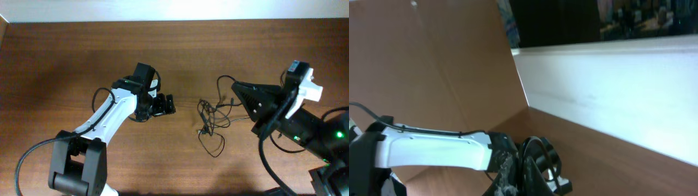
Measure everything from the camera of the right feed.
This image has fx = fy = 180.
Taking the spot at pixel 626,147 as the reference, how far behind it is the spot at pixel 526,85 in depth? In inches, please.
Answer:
approximately 17.9 inches
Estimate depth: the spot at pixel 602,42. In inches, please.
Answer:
approximately 25.5 inches
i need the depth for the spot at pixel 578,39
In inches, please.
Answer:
approximately 35.7 inches
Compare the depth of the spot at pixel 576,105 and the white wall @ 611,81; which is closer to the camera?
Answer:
the white wall @ 611,81
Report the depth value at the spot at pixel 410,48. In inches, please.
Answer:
approximately 31.2 inches
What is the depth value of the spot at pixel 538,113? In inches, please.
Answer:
approximately 43.1 inches
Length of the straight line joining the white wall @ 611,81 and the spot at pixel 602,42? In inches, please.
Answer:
approximately 5.9 inches
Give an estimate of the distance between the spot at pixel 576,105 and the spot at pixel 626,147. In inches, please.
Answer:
approximately 10.8 inches
